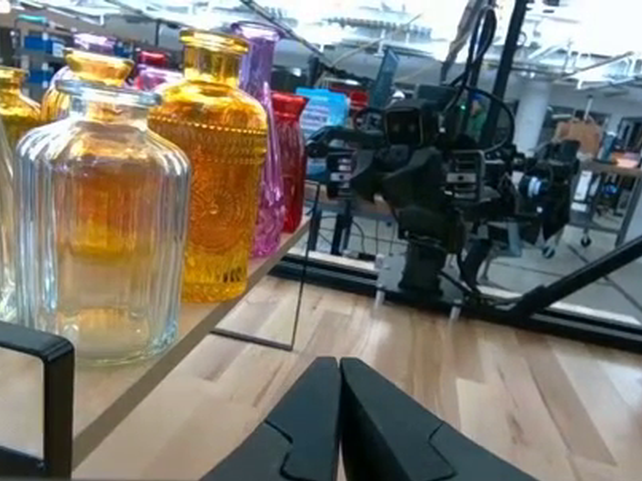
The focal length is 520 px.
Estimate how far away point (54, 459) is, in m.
0.136
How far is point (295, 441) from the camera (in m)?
0.068
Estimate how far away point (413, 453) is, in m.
0.066
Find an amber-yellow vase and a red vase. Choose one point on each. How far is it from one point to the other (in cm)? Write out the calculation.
Amber-yellow vase: pixel (209, 118), depth ≈ 23.6 cm
Red vase: pixel (287, 104), depth ≈ 40.8 cm
Difference across the image ≈ 7.6 cm
Depth difference = 40.8 − 23.6 = 17.2 cm
Straight-line distance = √(difference across the image² + depth difference²) = √(7.6² + 17.2²) = 18.8 cm
